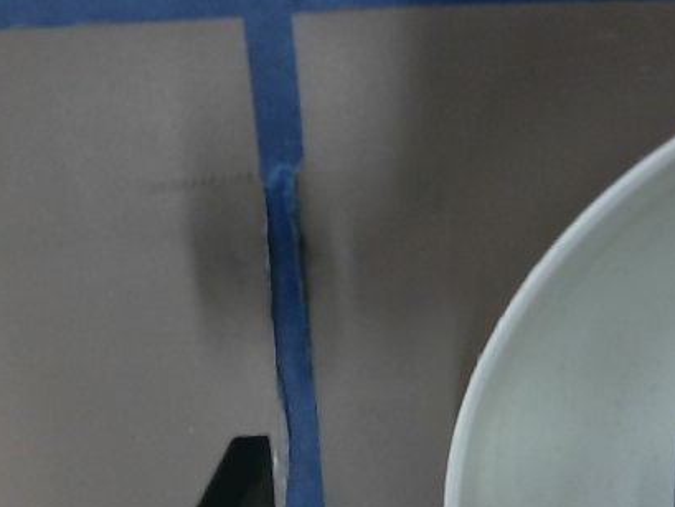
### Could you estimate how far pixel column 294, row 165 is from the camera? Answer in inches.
6.8 in

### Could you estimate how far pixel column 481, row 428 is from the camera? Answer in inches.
7.5 in

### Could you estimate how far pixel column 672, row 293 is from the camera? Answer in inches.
7.0 in

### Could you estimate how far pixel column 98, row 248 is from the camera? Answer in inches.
7.1 in

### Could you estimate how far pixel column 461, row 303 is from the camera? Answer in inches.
7.1 in

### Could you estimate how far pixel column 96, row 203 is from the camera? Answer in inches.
6.9 in

